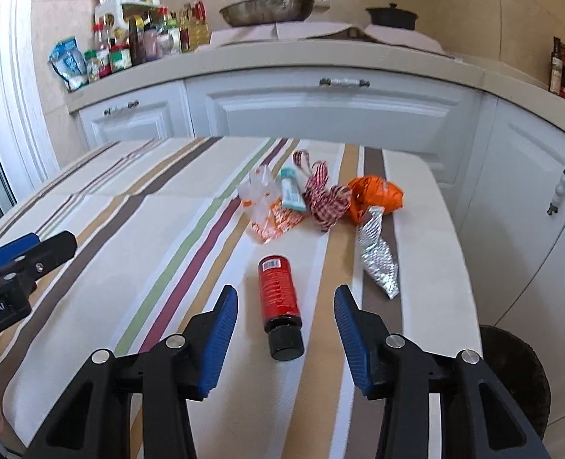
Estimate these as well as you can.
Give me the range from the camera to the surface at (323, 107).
58.5 centimetres
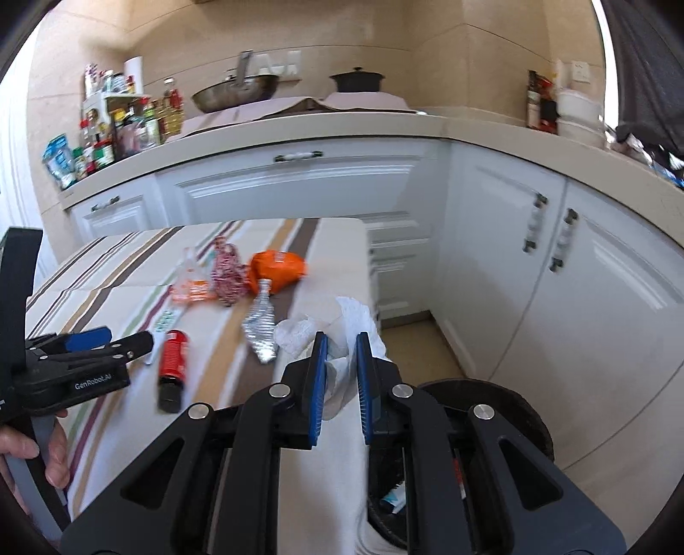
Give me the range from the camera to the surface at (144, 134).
56.8 centimetres
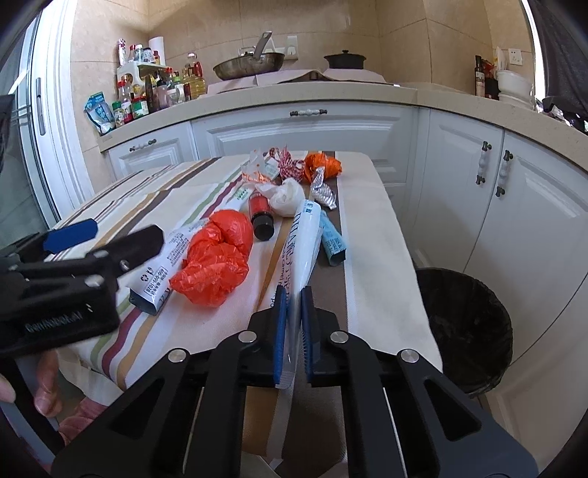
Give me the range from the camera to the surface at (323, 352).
7.5 centimetres
